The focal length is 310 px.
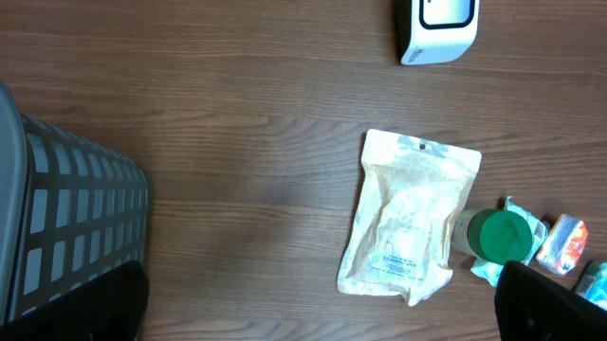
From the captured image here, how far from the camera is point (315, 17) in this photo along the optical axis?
0.444 m

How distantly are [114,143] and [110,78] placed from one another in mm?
91

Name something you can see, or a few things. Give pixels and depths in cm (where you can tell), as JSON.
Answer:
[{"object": "grey mesh basket", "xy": [66, 227]}, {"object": "cream pouch", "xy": [408, 223], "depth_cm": 41.2}, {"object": "white barcode scanner", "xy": [436, 28], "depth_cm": 38.8}]

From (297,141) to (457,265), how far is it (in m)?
0.292

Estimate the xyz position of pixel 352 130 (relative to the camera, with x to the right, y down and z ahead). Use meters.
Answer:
(0.068, -0.059, 0.440)

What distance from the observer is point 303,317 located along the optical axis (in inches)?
16.76

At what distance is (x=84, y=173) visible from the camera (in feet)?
0.771

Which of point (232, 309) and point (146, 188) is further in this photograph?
point (232, 309)

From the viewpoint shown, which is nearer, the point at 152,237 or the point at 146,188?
the point at 146,188

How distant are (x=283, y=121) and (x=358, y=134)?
10.9cm

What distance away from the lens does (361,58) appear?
446 mm

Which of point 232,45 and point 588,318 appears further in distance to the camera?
point 232,45

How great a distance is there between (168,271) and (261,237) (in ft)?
0.437

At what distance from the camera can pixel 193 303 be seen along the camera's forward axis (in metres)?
0.417

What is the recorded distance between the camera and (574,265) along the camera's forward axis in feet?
1.364

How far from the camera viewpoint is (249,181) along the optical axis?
42.8 cm

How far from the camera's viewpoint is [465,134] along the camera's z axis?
45.2 cm

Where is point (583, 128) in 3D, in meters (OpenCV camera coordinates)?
(0.425, -0.066, 0.464)
